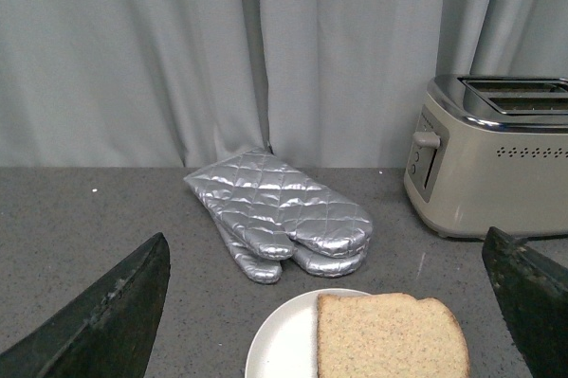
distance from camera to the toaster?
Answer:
about 43.3 cm
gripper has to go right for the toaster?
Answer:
yes
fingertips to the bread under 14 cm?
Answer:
no
